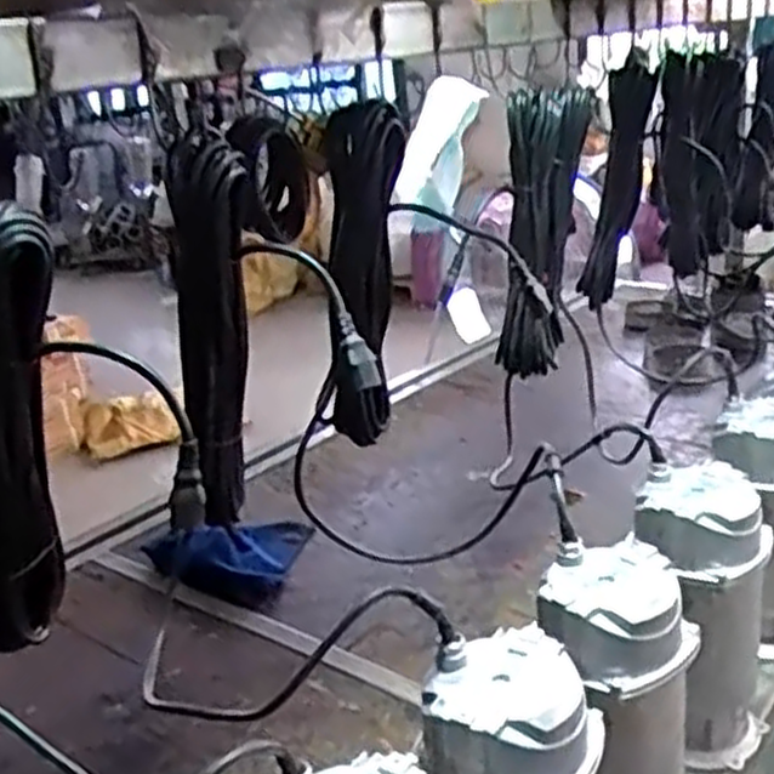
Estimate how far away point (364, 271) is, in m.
0.915
